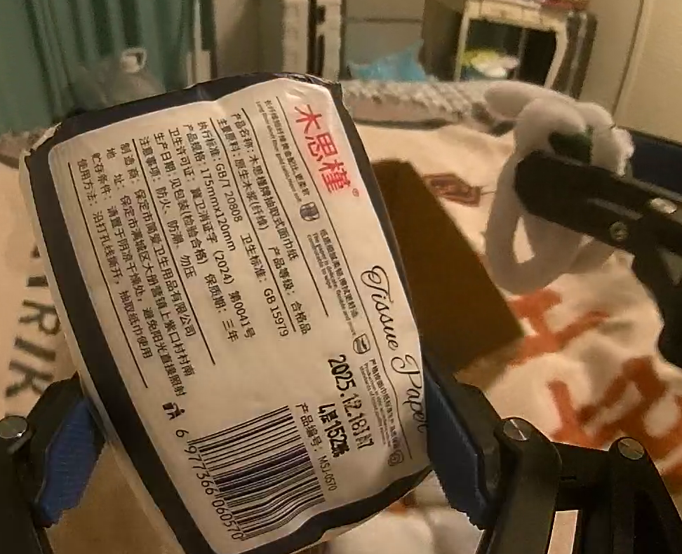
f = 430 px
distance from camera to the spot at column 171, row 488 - 3 inches
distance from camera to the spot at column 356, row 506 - 4 inches
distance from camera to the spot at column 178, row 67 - 73 inches
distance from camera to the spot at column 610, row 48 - 75 inches
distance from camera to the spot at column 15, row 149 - 17 inches
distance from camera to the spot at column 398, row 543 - 8 inches
